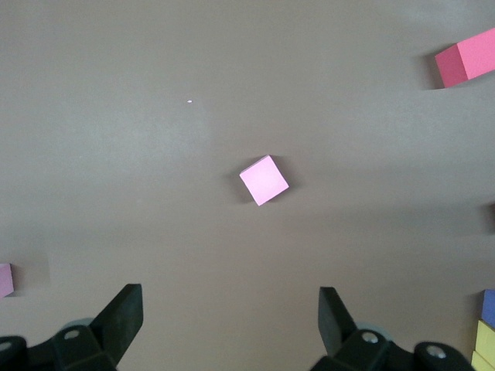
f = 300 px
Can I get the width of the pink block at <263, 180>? Around 0.060m, I'd say.
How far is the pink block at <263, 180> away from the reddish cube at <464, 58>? About 0.365m apart.
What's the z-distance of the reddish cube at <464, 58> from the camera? Around 0.461m.
